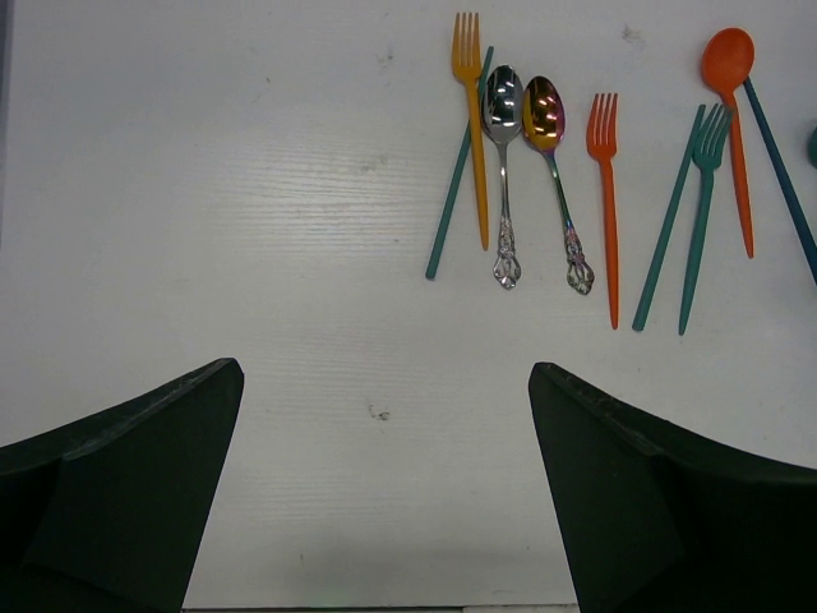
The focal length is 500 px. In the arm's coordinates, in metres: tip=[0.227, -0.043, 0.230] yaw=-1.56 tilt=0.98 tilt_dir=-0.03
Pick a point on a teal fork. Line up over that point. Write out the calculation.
Teal fork: pixel (707, 153)
Going straight down, the gripper lands at: (378, 366)
Offset right in the picture ≈ 0.254 m
Offset up in the picture ≈ 0.164 m
Picture right, in the arm's axes = (cos(yaw), sin(yaw)) = (cos(-1.56), sin(-1.56)) = (0.011, -1.000)
Picture up, in the arm's axes = (-sin(yaw), cos(yaw)) = (1.000, 0.011)
Move = offset right · picture right + offset up · picture up = 0.254 · (0.011, -1.000) + 0.164 · (1.000, 0.011) = (0.167, -0.252) m
Goal = tip + move = (0.227, -0.043) + (0.167, -0.252) = (0.394, -0.295) m
Length of the move = √(0.167² + (-0.252)²) = 0.302 m
Already lined up (within 0.02 m)? 0.302 ≥ 0.02, so no
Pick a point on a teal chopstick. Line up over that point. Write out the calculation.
Teal chopstick: pixel (489, 54)
Going straight down, the gripper lands at: (378, 366)
Offset right in the picture ≈ 0.084 m
Offset up in the picture ≈ 0.239 m
Picture right, in the arm's axes = (cos(yaw), sin(yaw)) = (cos(-1.56), sin(-1.56)) = (0.011, -1.000)
Picture up, in the arm's axes = (-sin(yaw), cos(yaw)) = (1.000, 0.011)
Move = offset right · picture right + offset up · picture up = 0.084 · (0.011, -1.000) + 0.239 · (1.000, 0.011) = (0.240, -0.081) m
Goal = tip + move = (0.227, -0.043) + (0.240, -0.081) = (0.467, -0.124) m
Length of the move = √(0.240² + (-0.081)²) = 0.253 m
Already lined up (within 0.02 m)? 0.253 ≥ 0.02, so no
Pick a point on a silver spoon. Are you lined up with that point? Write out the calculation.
Silver spoon: pixel (503, 88)
Going straight down, the gripper lands at: (378, 366)
Offset right in the picture ≈ 0.088 m
Offset up in the picture ≈ 0.201 m
Picture right, in the arm's axes = (cos(yaw), sin(yaw)) = (cos(-1.56), sin(-1.56)) = (0.011, -1.000)
Picture up, in the arm's axes = (-sin(yaw), cos(yaw)) = (1.000, 0.011)
Move = offset right · picture right + offset up · picture up = 0.088 · (0.011, -1.000) + 0.201 · (1.000, 0.011) = (0.202, -0.086) m
Goal = tip + move = (0.227, -0.043) + (0.202, -0.086) = (0.429, -0.129) m
Length of the move = √(0.202² + (-0.086)²) = 0.220 m
Lined up (within 0.02 m)? 0.220 ≥ 0.02, so no
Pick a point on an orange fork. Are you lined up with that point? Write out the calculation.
Orange fork: pixel (605, 102)
Going straight down, the gripper lands at: (378, 366)
Offset right in the picture ≈ 0.173 m
Offset up in the picture ≈ 0.202 m
Picture right, in the arm's axes = (cos(yaw), sin(yaw)) = (cos(-1.56), sin(-1.56)) = (0.011, -1.000)
Picture up, in the arm's axes = (-sin(yaw), cos(yaw)) = (1.000, 0.011)
Move = offset right · picture right + offset up · picture up = 0.173 · (0.011, -1.000) + 0.202 · (1.000, 0.011) = (0.204, -0.171) m
Goal = tip + move = (0.227, -0.043) + (0.204, -0.171) = (0.431, -0.214) m
Length of the move = √(0.204² + (-0.171)²) = 0.266 m
Lined up (within 0.02 m)? 0.266 ≥ 0.02, so no
